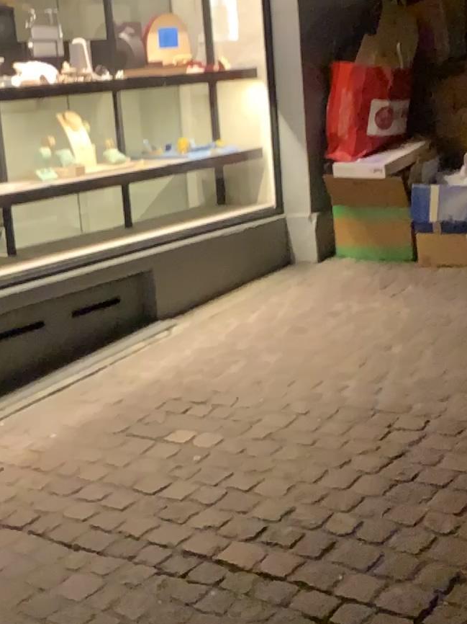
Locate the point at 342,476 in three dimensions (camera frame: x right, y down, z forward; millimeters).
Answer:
(307, 468, 3295)

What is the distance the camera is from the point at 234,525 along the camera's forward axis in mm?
3079

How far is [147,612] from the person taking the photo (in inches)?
107

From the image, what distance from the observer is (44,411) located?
4050 millimetres

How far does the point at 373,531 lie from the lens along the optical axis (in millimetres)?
2967

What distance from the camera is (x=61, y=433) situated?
383 centimetres

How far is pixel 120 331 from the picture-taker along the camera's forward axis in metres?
4.91

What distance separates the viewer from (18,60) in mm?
4731

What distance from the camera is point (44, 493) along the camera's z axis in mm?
3407

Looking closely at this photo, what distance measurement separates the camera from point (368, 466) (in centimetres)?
334
